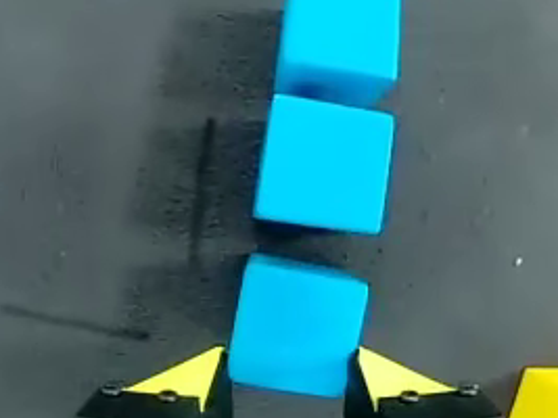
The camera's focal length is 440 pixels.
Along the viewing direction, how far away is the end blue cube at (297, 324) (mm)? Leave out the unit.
104
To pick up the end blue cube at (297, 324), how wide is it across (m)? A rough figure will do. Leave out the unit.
0.03
